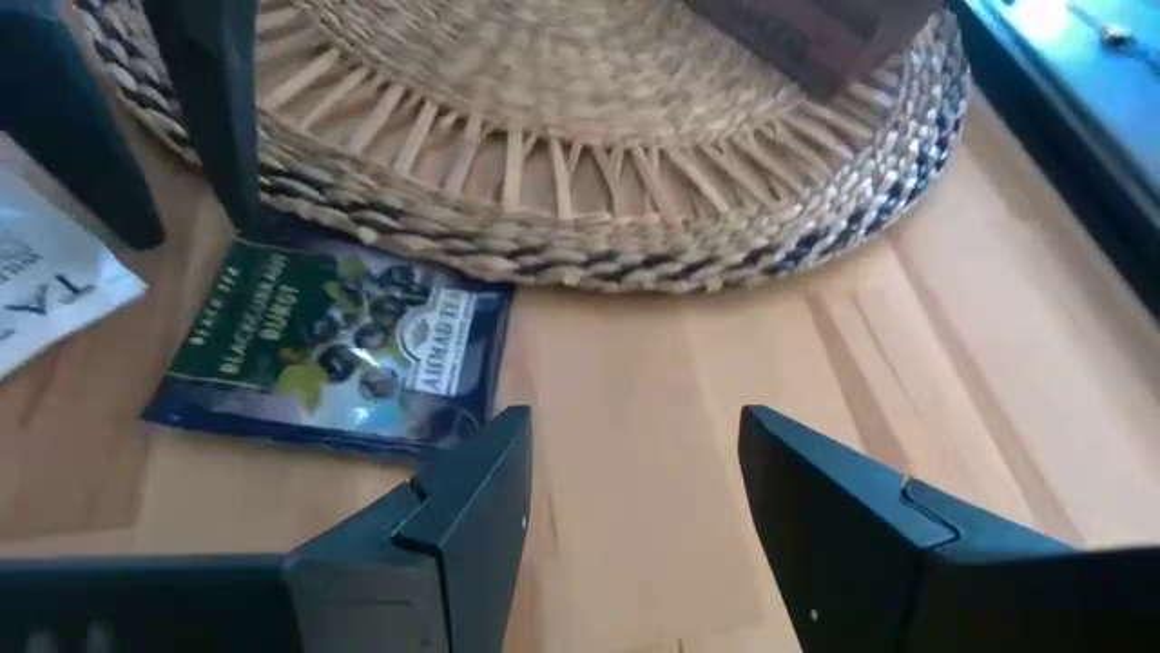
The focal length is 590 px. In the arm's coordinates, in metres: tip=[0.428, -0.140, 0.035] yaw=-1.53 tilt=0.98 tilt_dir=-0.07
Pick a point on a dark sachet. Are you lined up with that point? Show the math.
Dark sachet: pixel (339, 354)
Going straight down, the gripper lands at: (606, 501)
Error right in the picture: about -0.068 m
Error up in the picture: about 0.031 m
Picture right, in the arm's axes = (cos(yaw), sin(yaw)) = (cos(-1.53), sin(-1.53)) = (0.041, -0.999)
Picture up, in the arm's axes = (-sin(yaw), cos(yaw)) = (0.999, 0.041)
Move = error right * picture right + error up * picture up = -0.068 * (0.041, -0.999) + 0.031 * (0.999, 0.041) = (0.028, 0.069) m
New position = tip + move = (0.428, -0.140) + (0.028, 0.069) = (0.456, -0.071) m
Length of the move = sqrt(0.028^2 + 0.069^2) = 0.074 m
Lined up (within 0.02 m)? 0.074 >= 0.02, so no
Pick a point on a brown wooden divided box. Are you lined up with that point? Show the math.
Brown wooden divided box: pixel (827, 38)
Going straight down, the gripper lands at: (606, 501)
Error right in the picture: about 0.081 m
Error up in the picture: about 0.173 m
Picture right, in the arm's axes = (cos(yaw), sin(yaw)) = (cos(-1.53), sin(-1.53)) = (0.041, -0.999)
Picture up, in the arm's axes = (-sin(yaw), cos(yaw)) = (0.999, 0.041)
Move = error right * picture right + error up * picture up = 0.081 * (0.041, -0.999) + 0.173 * (0.999, 0.041) = (0.176, -0.074) m
New position = tip + move = (0.428, -0.140) + (0.176, -0.074) = (0.604, -0.214) m
Length of the move = sqrt(0.176^2 + (-0.074)^2) = 0.191 m
Lined up (within 0.02 m)? 0.191 >= 0.02, so no
